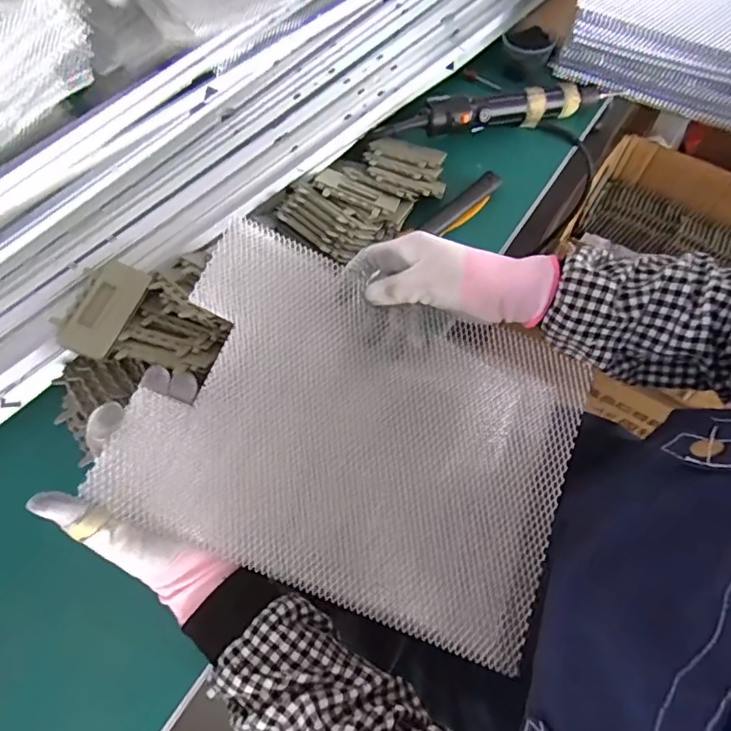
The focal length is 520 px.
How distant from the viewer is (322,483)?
1.349ft

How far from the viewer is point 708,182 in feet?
2.467

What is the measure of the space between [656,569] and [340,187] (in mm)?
432

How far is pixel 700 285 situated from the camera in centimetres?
39.5

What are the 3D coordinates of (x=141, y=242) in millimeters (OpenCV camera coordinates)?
(-213, -116, 489)

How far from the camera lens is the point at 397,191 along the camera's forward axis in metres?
0.549

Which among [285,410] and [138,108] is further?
[138,108]

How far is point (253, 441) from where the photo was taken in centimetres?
40.8

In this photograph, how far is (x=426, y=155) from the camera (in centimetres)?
58.8

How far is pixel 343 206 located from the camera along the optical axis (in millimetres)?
520

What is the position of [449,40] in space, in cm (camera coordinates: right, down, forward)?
(9.8, -38.1, 60.5)

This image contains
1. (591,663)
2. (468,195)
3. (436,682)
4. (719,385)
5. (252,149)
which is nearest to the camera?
(591,663)

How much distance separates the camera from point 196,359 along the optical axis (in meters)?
0.433

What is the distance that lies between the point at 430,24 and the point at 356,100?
139mm

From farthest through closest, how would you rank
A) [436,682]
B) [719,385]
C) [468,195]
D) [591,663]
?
[468,195]
[436,682]
[719,385]
[591,663]

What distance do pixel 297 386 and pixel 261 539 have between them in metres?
0.122

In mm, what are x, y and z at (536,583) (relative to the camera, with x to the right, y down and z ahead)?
(129, 164, 388)

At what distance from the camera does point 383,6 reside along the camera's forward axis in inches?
23.64

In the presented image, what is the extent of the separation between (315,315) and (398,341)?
7.5 centimetres

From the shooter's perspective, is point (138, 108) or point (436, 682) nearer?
point (436, 682)

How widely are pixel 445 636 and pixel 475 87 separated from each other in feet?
2.055

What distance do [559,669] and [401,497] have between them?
0.172 metres
